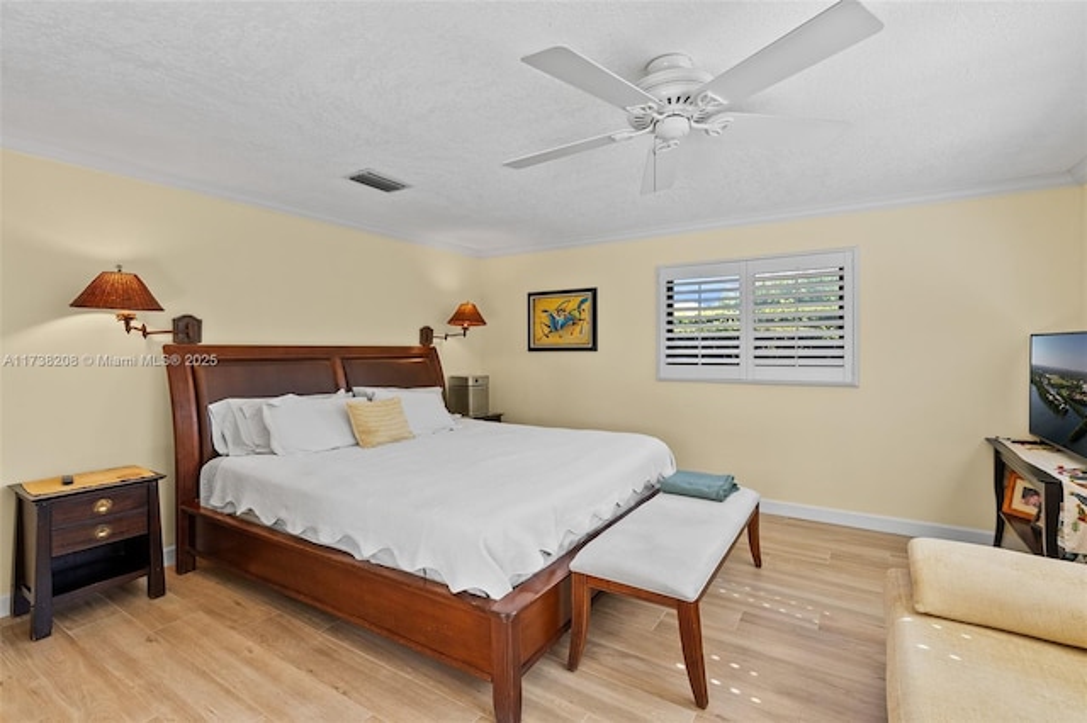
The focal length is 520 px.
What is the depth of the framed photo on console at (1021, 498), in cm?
301.6
